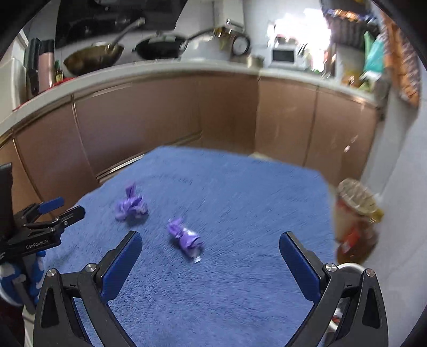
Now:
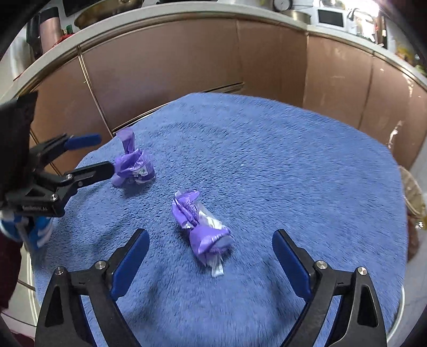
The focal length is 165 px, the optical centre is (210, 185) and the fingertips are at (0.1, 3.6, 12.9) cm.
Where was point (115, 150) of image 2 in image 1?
[110, 193]
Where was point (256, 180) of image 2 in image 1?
[213, 210]
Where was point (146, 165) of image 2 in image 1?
[145, 205]
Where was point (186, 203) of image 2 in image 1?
[175, 224]
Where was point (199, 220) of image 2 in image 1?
[184, 232]
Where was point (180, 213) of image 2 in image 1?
[173, 230]
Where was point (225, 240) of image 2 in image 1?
[199, 240]
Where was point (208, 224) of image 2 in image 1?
[189, 234]
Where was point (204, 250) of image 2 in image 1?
[188, 245]
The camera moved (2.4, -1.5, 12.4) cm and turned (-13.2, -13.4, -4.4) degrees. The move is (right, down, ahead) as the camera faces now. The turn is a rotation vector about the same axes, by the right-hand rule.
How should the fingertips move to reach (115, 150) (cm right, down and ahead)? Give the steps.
In image 1: (110, 193)
Lens distortion: too large to triangulate
Estimated depth ≈ 28.2 cm
Right of the camera ≈ -18.8 cm
Down from the camera ≈ -7.0 cm
From the fingertips = (right, down, depth) - fingertips = (-18.8, -7.0, 28.2) - (0.1, 3.6, 12.9) = (-18.9, -10.6, 15.3) cm
Between the fingers? no
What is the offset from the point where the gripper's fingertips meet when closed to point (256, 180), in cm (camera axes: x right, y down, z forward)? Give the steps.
In image 1: (213, 210)
Lens distortion: small
With the camera's turn undone = (213, 210) rotated by (13.2, 13.4, 4.4) degrees = (252, 173)
Shift in y = 173 - 180 = -7 px, too small to triangulate
Estimated depth ≈ 18.5 cm
Right of the camera = (x - centre x) · depth / focal length = (256 - 210) · 18.5 / 165 = 5.2 cm
Down from the camera = (y - centre y) · depth / focal length = (180 - 185) · 18.5 / 165 = -0.6 cm
From the fingertips = (right, down, depth) - fingertips = (5.2, -0.6, 18.5) - (0.1, 3.6, 12.9) = (5.1, -4.2, 5.6) cm
Between the fingers? no
